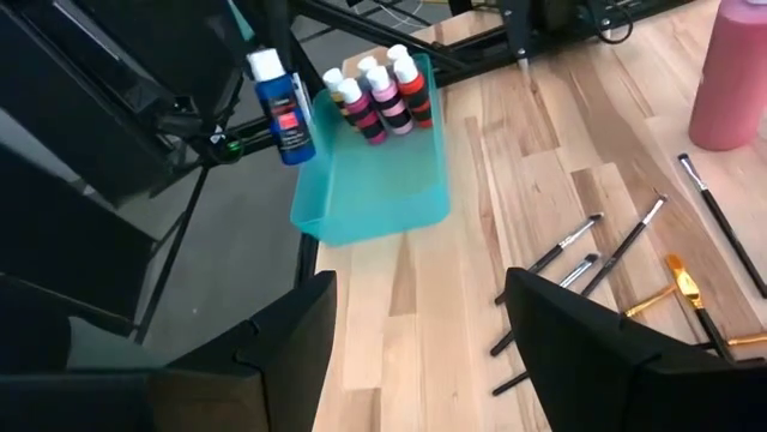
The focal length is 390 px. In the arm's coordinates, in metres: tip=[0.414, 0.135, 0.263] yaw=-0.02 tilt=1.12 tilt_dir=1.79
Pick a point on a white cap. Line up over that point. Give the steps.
White cap: pixel (261, 59)
Going straight down, the gripper lands: below the picture
Offset right in the picture: about -0.134 m
Offset up in the picture: about 0.245 m
Picture right, in the arm's axes = (cos(yaw), sin(yaw)) = (cos(-0.02), sin(-0.02)) = (1.000, -0.020)
Picture up, in the arm's axes = (-sin(yaw), cos(yaw)) = (0.020, 1.000)
Move = offset right * picture right + offset up * picture up = -0.134 * (1.000, -0.020) + 0.245 * (0.020, 1.000) = (-0.129, 0.248) m
Goal = tip + move = (0.414, 0.135) + (-0.129, 0.248) = (0.285, 0.383) m
Length of the move = sqrt((-0.129)^2 + 0.248^2) = 0.280 m
Already lined up (within 0.02 m)? 0.280 >= 0.02, so no
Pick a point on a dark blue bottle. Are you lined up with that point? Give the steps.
Dark blue bottle: pixel (276, 91)
Going straight down, the gripper lands: below the picture
Offset right in the picture: about -0.136 m
Offset up in the picture: about 0.234 m
Picture right, in the arm's axes = (cos(yaw), sin(yaw)) = (cos(-0.02), sin(-0.02)) = (1.000, -0.020)
Picture up, in the arm's axes = (-sin(yaw), cos(yaw)) = (0.020, 1.000)
Move = offset right * picture right + offset up * picture up = -0.136 * (1.000, -0.020) + 0.234 * (0.020, 1.000) = (-0.131, 0.237) m
Goal = tip + move = (0.414, 0.135) + (-0.131, 0.237) = (0.283, 0.372) m
Length of the move = sqrt((-0.131)^2 + 0.237^2) = 0.271 m
Lined up (within 0.02 m)? 0.271 >= 0.02, so no
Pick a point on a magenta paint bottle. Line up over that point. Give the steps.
Magenta paint bottle: pixel (385, 91)
Going straight down, the gripper lands: below the picture
Offset right in the picture: about -0.101 m
Offset up in the picture: about 0.399 m
Picture right, in the arm's axes = (cos(yaw), sin(yaw)) = (cos(-0.02), sin(-0.02)) = (1.000, -0.020)
Picture up, in the arm's axes = (-sin(yaw), cos(yaw)) = (0.020, 1.000)
Move = offset right * picture right + offset up * picture up = -0.101 * (1.000, -0.020) + 0.399 * (0.020, 1.000) = (-0.093, 0.401) m
Goal = tip + move = (0.414, 0.135) + (-0.093, 0.401) = (0.321, 0.536) m
Length of the move = sqrt((-0.093)^2 + 0.401^2) = 0.412 m
Already lined up (within 0.02 m)? 0.412 >= 0.02, so no
